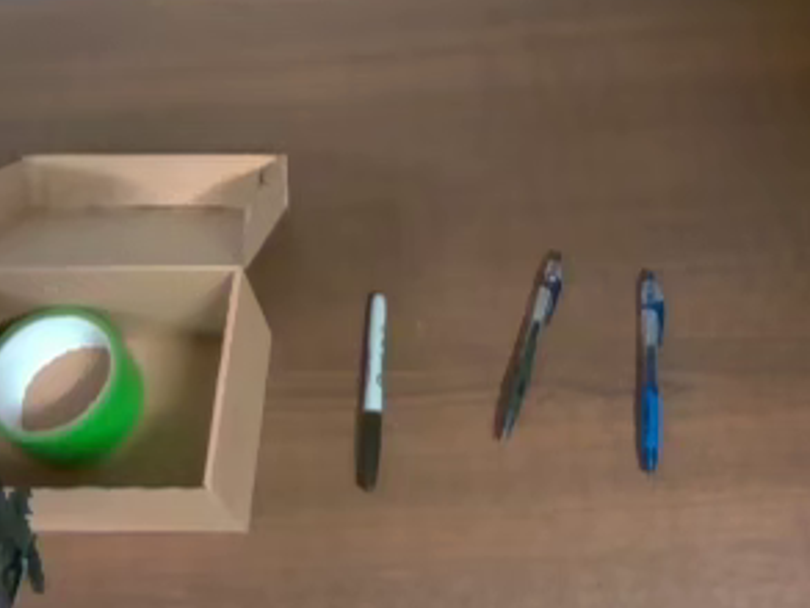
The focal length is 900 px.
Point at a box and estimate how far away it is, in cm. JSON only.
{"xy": [123, 236], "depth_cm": 60.4}
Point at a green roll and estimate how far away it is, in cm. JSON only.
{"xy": [56, 333], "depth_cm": 58.7}
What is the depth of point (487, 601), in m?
0.530
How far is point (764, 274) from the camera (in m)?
0.648
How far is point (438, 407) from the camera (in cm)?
59.6
